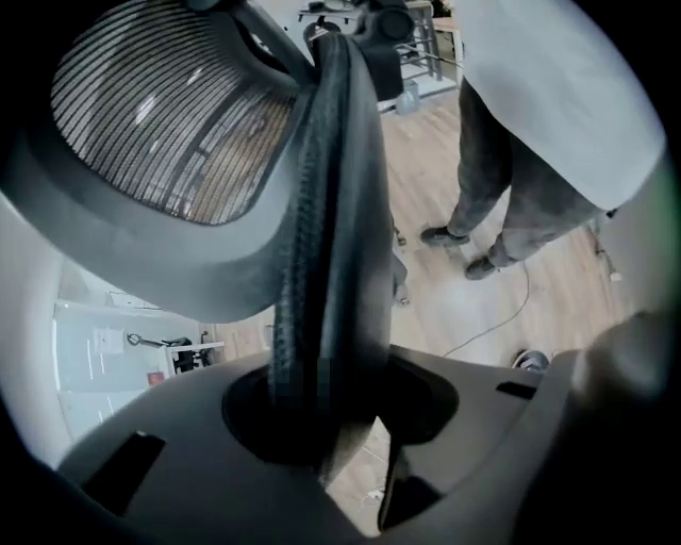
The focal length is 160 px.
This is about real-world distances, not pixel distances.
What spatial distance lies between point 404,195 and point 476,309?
850 mm

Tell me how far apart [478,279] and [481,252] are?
16.7cm

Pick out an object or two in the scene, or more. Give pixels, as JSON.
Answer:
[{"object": "grey mesh panel", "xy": [171, 116]}]

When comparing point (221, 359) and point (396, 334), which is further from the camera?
point (221, 359)

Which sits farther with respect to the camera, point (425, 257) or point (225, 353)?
point (225, 353)

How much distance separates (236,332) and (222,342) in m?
0.35

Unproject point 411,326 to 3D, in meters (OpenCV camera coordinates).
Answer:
(0.423, 0.336, 0.865)

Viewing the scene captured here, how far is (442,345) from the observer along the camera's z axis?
0.77 metres

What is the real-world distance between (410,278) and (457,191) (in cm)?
67.0

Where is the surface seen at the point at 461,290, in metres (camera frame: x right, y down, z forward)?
(0.695, 0.120, 0.781)

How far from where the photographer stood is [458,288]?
31.14 inches

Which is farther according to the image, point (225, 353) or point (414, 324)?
point (225, 353)

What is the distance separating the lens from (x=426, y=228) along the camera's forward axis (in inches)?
35.96

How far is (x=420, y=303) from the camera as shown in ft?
2.84

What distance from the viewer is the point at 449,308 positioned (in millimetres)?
794

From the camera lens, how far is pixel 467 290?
0.77 meters

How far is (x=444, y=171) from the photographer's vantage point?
90.2 centimetres

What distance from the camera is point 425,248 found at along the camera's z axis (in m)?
0.90
